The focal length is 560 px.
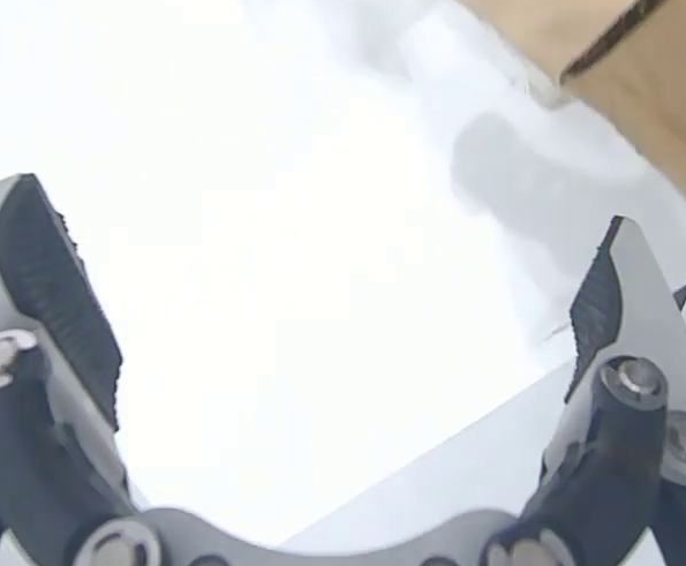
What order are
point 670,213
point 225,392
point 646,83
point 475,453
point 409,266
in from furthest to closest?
point 475,453
point 225,392
point 409,266
point 670,213
point 646,83

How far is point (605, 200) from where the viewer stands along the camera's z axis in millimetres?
310

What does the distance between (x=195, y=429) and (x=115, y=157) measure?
8.69 inches

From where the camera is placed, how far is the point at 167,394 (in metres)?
0.45

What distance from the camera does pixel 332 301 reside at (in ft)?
1.25

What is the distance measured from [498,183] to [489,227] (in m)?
0.03

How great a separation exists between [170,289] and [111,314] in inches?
2.52

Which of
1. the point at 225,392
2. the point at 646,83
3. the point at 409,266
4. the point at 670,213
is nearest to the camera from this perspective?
the point at 646,83

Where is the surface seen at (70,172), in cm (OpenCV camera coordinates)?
(-22.1, -8.8, 43.2)

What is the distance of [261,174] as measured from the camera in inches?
14.83

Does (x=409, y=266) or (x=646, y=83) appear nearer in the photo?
(x=646, y=83)

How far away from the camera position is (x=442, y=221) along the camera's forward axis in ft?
1.13

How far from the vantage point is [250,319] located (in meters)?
0.41

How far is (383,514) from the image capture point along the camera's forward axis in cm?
71.6

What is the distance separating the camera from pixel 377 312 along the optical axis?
37.3 centimetres

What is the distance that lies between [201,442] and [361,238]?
213 mm

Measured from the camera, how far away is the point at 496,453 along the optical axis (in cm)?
65.4

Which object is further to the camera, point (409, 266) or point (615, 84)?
point (409, 266)

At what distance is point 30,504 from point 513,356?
1.041 feet

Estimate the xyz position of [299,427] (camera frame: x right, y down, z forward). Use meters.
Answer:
(-0.032, 0.102, 0.415)

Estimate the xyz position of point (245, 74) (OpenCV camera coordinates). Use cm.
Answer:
(-6.7, -14.3, 36.2)

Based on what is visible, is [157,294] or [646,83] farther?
[157,294]

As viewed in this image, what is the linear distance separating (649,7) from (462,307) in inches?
8.94
